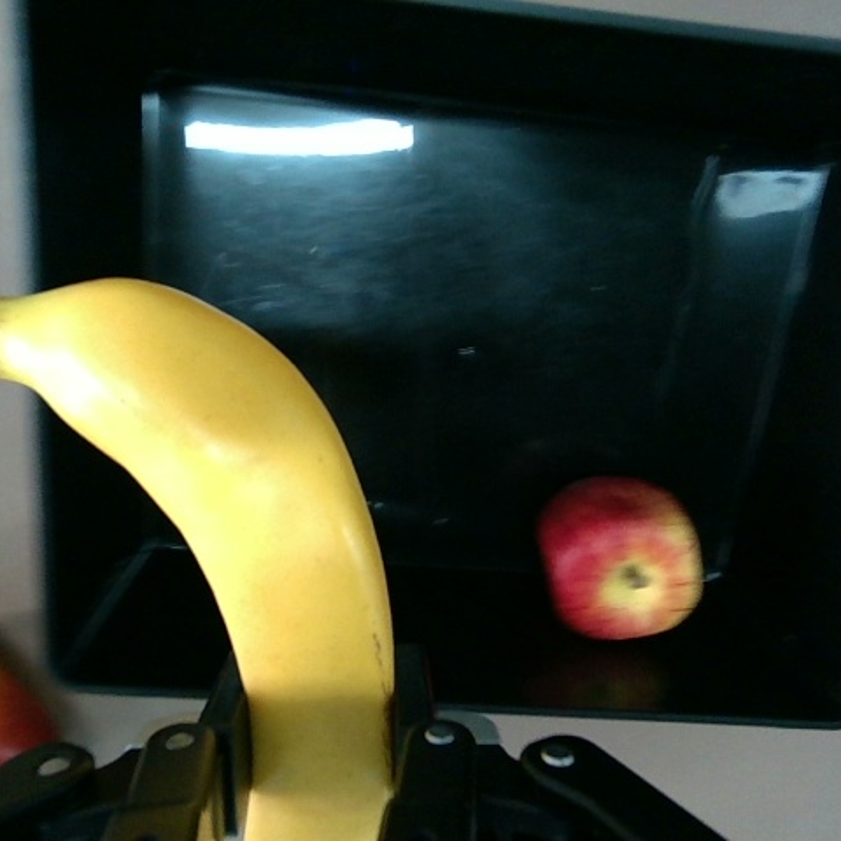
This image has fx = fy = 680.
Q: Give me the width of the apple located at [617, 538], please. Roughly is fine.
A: roughly 0.07 meters
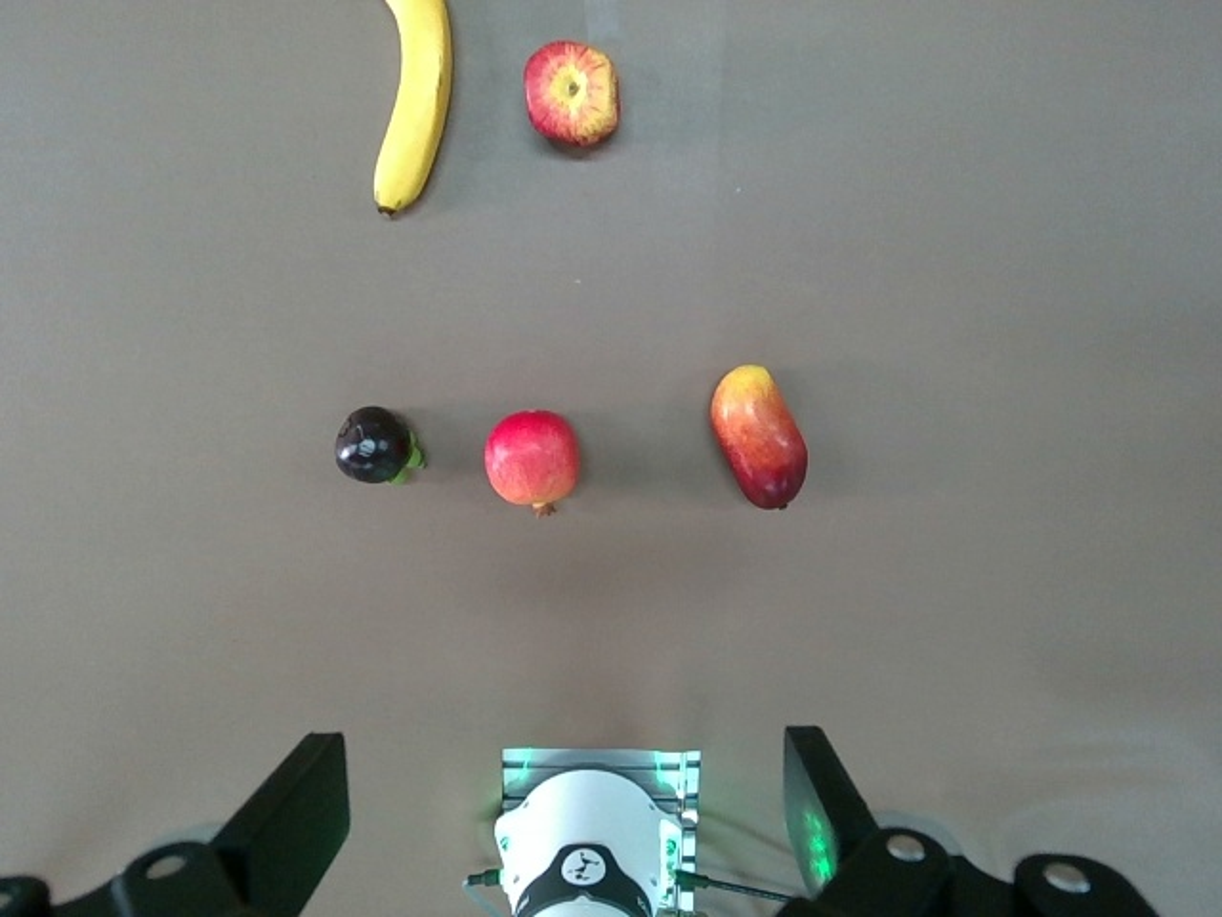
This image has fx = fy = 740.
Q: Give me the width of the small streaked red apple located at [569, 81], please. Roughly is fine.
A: roughly 0.06 meters
